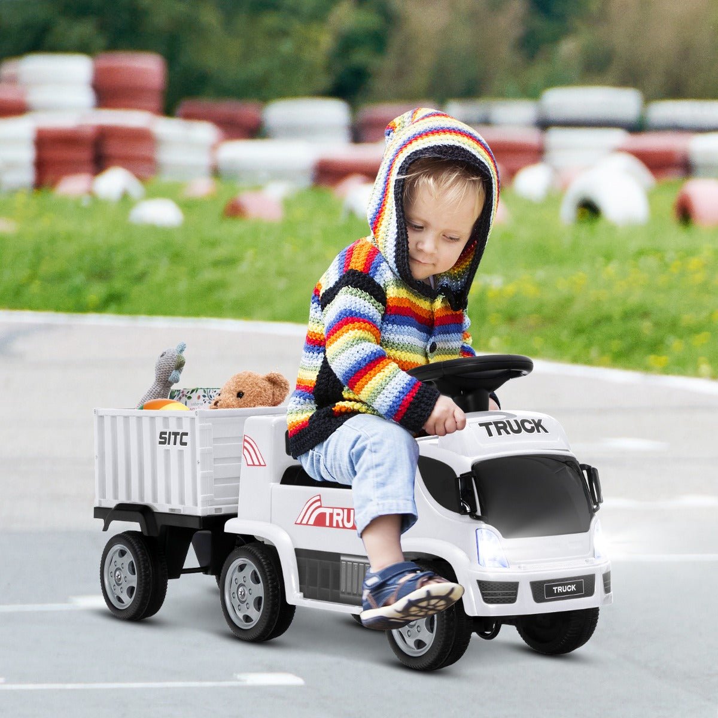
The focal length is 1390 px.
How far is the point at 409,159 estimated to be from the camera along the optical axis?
4.31m

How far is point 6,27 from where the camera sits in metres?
44.6

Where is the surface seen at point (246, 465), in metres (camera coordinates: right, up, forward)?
(-0.40, -0.38, 4.95)

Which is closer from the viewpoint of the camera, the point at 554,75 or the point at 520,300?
the point at 520,300

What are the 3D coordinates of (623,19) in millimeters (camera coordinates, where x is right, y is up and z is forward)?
(8754, 11252, 45969)

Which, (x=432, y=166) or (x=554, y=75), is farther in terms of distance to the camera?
(x=554, y=75)

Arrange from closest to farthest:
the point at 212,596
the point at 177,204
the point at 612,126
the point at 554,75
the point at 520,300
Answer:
1. the point at 212,596
2. the point at 520,300
3. the point at 177,204
4. the point at 612,126
5. the point at 554,75

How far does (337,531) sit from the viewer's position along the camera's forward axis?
462cm

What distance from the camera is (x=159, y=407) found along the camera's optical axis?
18.3 feet

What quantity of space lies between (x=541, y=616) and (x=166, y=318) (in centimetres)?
1212

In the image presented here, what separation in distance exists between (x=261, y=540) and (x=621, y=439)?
5228mm

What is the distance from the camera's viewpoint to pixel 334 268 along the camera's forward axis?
446 cm

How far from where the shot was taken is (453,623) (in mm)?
4328

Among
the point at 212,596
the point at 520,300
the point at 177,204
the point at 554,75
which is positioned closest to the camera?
the point at 212,596

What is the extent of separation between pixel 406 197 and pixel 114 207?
18.4 meters

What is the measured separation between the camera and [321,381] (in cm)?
451

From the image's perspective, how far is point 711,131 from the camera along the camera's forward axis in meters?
31.3

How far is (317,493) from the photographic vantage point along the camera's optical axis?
470 centimetres

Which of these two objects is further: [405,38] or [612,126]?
[405,38]

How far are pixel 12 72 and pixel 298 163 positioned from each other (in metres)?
9.55

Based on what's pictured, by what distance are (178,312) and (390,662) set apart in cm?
1248

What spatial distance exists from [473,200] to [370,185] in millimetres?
17619

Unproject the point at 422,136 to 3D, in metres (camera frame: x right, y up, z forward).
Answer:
(0.20, 0.70, 4.35)
